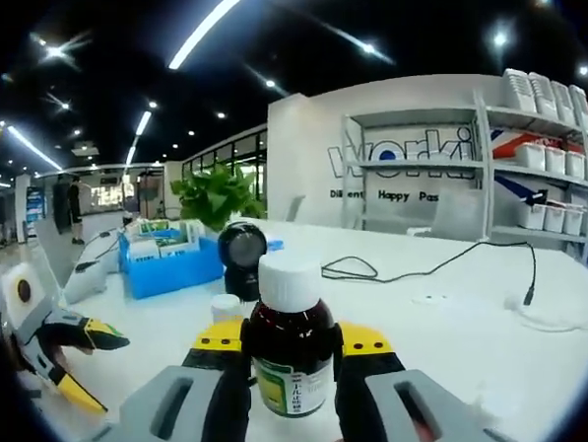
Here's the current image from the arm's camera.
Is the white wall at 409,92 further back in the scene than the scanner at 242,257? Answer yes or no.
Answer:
yes
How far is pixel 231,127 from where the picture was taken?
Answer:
183.6 inches
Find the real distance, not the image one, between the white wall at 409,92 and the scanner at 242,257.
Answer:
111.6 inches
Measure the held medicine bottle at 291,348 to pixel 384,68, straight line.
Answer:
125.7 inches
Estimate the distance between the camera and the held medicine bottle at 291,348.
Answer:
3.2 inches
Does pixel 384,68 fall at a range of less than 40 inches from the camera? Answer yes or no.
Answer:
no
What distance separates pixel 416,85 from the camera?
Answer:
75.1 inches
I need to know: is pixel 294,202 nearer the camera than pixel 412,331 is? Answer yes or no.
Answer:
no
